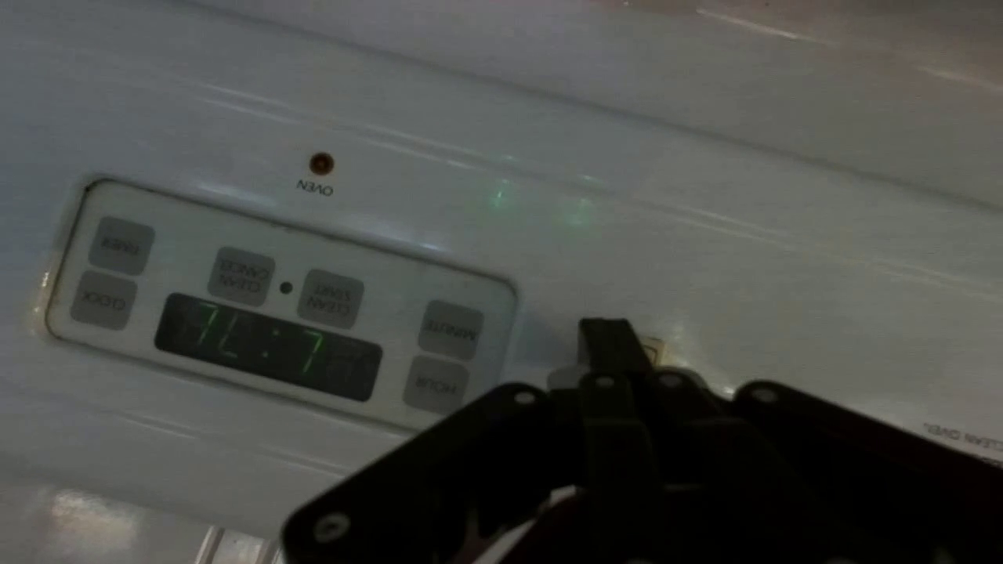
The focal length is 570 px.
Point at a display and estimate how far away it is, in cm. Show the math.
Position in the image: (308, 357)
Edges: (160, 319), (376, 374)
Size in the image = √((376 − 160)² + (374 − 319)²) = 223 px
True size ≈ 7.1 cm
Distance = focal length × true size ÷ size in the image = 570 × 7.1 ÷ 223 = 18.1 cm
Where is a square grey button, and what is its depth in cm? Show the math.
Position in the image: (106, 292)
Edges: (76, 293), (130, 308)
Size in the image = √((130 − 76)² + (308 − 293)²) = 56 px
True size ≈ 1.8 cm
Distance = focal length × true size ÷ size in the image = 570 × 1.8 ÷ 56 = 18.3 cm
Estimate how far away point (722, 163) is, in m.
0.191
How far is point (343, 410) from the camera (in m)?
0.181
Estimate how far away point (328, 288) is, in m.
0.184
